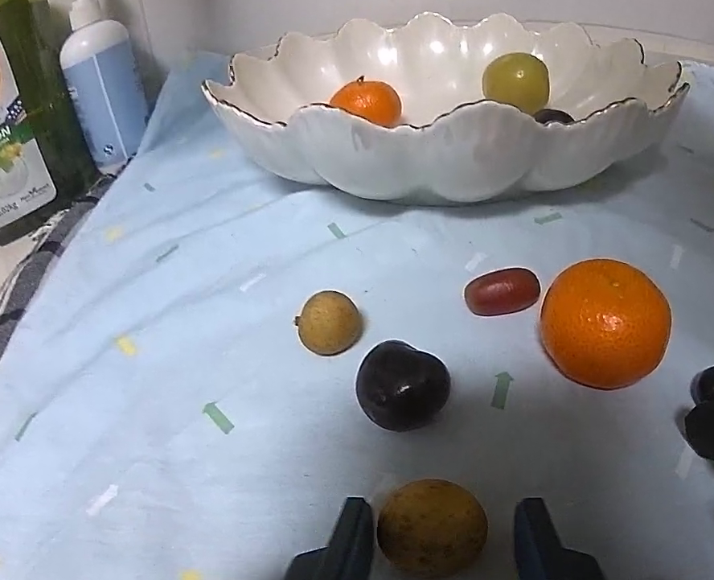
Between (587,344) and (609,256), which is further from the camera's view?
(609,256)

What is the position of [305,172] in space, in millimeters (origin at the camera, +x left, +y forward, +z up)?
(27, 239, 58)

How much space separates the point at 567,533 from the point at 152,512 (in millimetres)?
127

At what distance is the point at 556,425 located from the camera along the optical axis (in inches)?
5.51

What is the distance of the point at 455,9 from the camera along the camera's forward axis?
0.392m

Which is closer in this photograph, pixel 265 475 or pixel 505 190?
pixel 265 475

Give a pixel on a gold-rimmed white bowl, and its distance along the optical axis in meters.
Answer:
[449, 161], 0.193 meters

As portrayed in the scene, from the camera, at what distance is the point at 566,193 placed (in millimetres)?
243

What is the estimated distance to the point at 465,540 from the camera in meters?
0.103

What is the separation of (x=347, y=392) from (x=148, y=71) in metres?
0.386

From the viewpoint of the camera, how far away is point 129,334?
0.674 ft

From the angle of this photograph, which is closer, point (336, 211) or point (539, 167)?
point (539, 167)

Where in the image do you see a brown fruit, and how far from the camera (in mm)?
(432, 536), 103 mm

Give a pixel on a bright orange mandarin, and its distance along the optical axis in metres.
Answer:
(606, 323), 0.135 metres

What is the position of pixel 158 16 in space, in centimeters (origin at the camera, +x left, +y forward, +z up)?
(18.2, 36.5, 24.7)

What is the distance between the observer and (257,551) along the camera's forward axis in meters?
0.124

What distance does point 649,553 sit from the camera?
0.102 meters

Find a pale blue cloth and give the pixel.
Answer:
(128, 418)

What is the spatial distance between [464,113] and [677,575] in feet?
0.538

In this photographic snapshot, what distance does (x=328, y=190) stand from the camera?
0.880 ft

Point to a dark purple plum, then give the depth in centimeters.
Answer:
[401, 384], 14.1 centimeters

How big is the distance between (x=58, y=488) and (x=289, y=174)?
0.180 m
